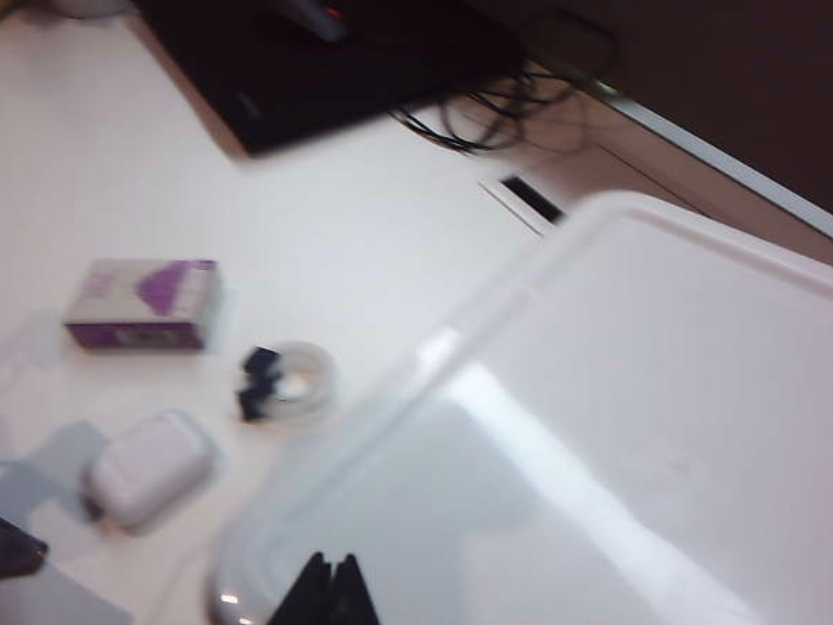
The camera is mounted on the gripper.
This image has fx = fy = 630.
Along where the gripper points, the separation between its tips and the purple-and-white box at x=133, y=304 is 25.3 centimetres.
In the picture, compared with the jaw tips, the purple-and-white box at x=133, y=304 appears higher.
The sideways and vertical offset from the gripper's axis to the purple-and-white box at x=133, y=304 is 14.6 centimetres to the left and 9.4 centimetres down.
